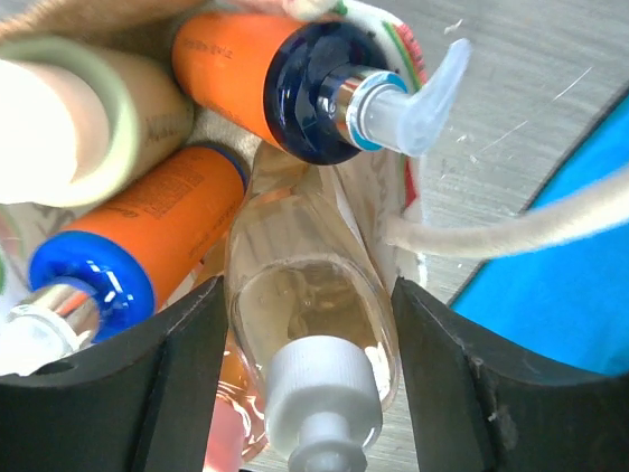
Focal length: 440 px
Give me the range from the camera to the surface at (153, 197). I need it in cm.
=> 21.6 cm or so.
Which is closest to the camera between the surface at (205, 327) and the surface at (38, 274)?
=> The surface at (205, 327), by the look of it.
The surface at (130, 204) or the surface at (85, 92): which one is farther away from the camera?
=> The surface at (130, 204), it's more distant.
What's the distance from my viewpoint to the surface at (128, 466)? I need it in cm.
=> 7.3 cm or so.
Let me know the depth of the surface at (520, 186). I need it in cm.
=> It's 31.7 cm away.
For the log: distance between the surface at (130, 204) and the surface at (153, 197)? I need it in cm.
=> Roughly 1.3 cm.
